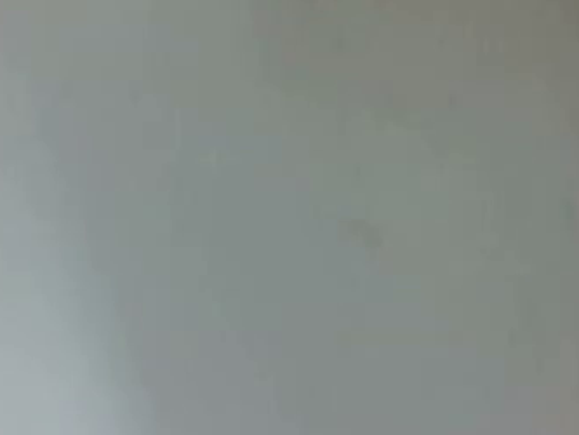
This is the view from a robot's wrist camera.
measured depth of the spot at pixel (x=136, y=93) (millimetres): 186
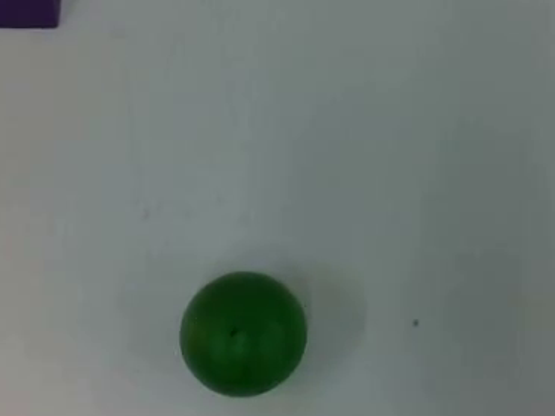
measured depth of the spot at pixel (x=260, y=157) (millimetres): 365
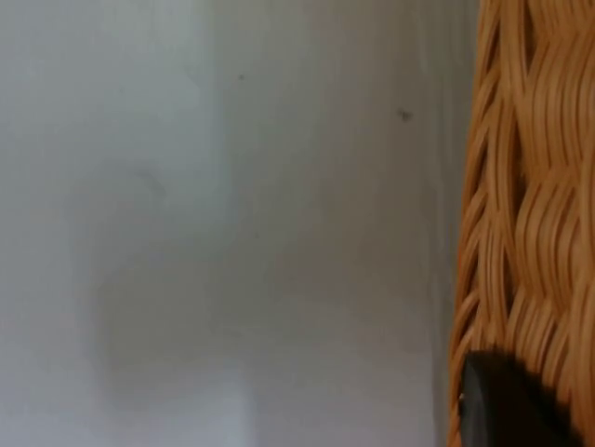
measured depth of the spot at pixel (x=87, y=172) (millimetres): 115
